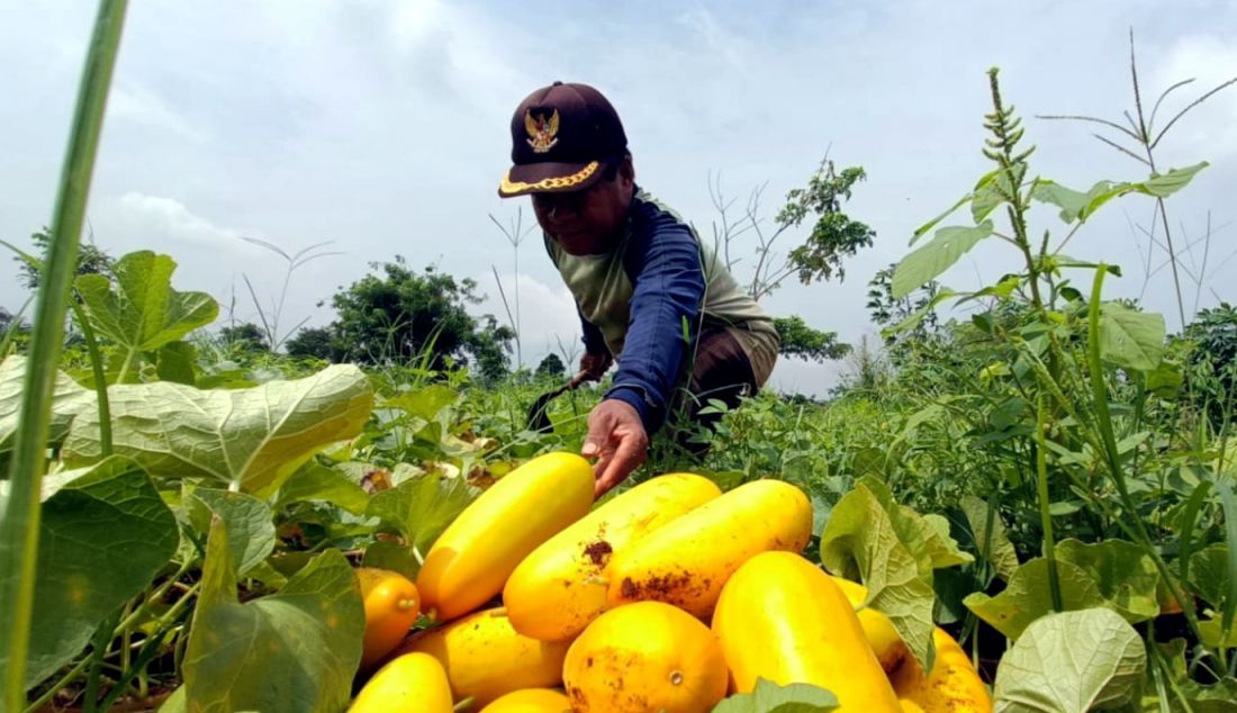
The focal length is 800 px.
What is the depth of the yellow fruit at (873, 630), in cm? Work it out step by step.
Opposite edges: (838, 577), (891, 672)
Physical size ~ 11.2 cm
Apparent size = sqrt((891 - 838)**2 + (672 - 577)**2) = 109 px
Distance from the camera = focal length * physical size / apparent size = 800 * 11.2 / 109 = 82.2 cm
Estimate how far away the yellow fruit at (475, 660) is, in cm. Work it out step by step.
Opposite edges: (402, 650), (568, 642)
Physical size ~ 17.5 cm
Apparent size = sqrt((568 - 402)**2 + (650 - 642)**2) = 166 px
Distance from the camera = focal length * physical size / apparent size = 800 * 17.5 / 166 = 84.3 cm
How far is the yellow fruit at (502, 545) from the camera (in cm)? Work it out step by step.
Opposite edges: (421, 610), (587, 460)
Physical size ~ 26.8 cm
Apparent size = sqrt((587 - 421)**2 + (610 - 460)**2) = 224 px
Distance from the camera = focal length * physical size / apparent size = 800 * 26.8 / 224 = 95.7 cm
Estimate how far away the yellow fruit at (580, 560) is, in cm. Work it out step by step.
Opposite edges: (517, 632), (694, 473)
Physical size ~ 25.3 cm
Apparent size = sqrt((694 - 517)**2 + (632 - 473)**2) = 238 px
Distance from the camera = focal length * physical size / apparent size = 800 * 25.3 / 238 = 85.0 cm
